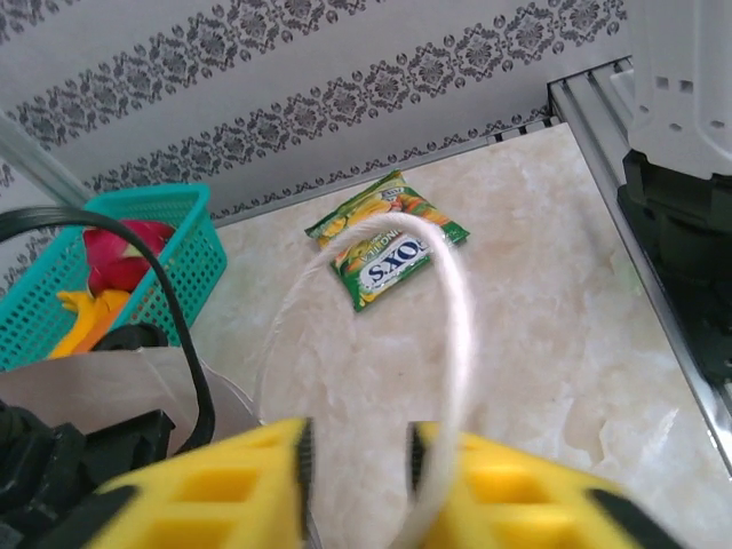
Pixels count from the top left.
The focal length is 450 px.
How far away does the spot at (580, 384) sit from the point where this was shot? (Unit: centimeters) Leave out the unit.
33.5
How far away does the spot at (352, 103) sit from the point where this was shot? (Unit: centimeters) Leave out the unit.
59.9
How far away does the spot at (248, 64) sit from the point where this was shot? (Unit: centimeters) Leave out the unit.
56.4
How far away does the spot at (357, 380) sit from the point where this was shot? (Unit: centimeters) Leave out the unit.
41.5
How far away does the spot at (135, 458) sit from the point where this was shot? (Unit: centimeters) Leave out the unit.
14.3
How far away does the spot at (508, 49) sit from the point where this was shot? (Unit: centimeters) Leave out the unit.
53.5
